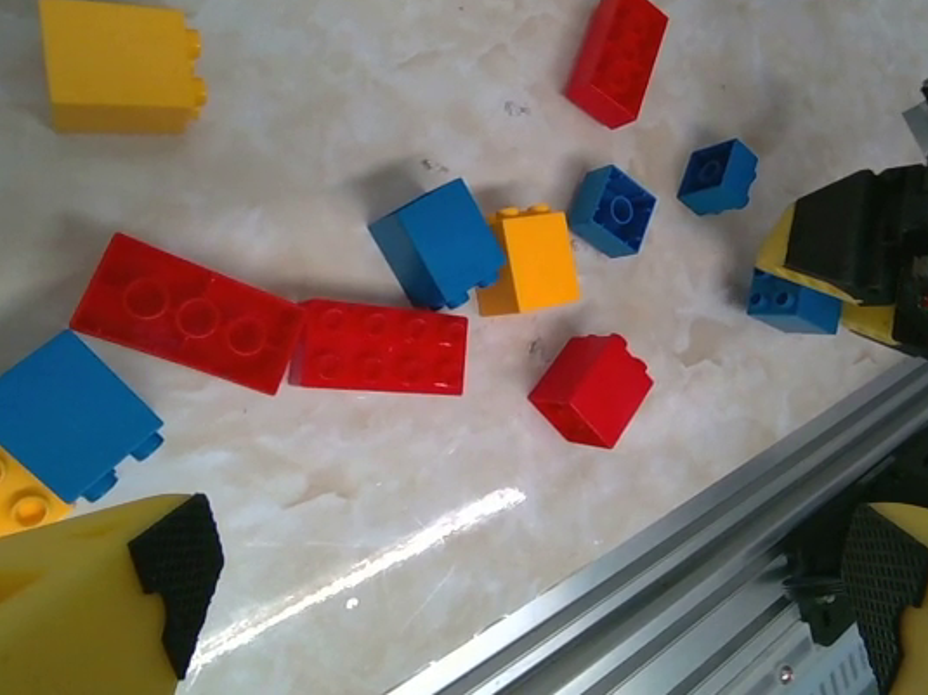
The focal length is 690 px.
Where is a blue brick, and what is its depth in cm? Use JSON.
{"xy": [61, 413], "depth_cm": 18.8}
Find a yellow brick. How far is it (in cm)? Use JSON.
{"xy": [118, 61], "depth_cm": 20.3}
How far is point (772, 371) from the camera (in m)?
0.403
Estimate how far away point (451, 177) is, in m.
0.297
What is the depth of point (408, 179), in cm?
28.6
